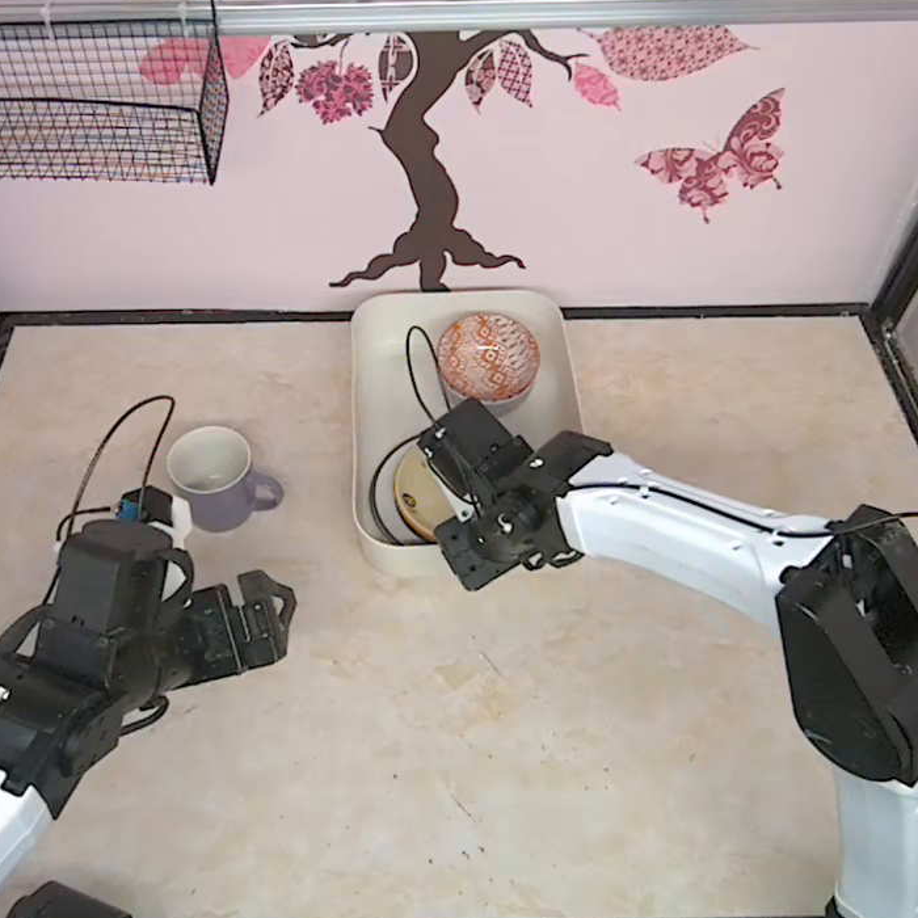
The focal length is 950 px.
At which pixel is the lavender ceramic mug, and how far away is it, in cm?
(213, 471), 105.1 cm
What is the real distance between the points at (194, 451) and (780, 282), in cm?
81.6
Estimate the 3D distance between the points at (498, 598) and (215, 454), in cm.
33.2
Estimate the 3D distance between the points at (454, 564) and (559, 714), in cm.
19.9
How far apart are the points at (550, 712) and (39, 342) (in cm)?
76.9
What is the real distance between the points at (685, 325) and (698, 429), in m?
0.15
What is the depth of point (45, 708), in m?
0.52
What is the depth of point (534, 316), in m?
1.16
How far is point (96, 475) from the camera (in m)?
0.57
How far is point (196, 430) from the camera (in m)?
1.01
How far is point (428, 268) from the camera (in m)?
1.23
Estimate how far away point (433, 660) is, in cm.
93.3
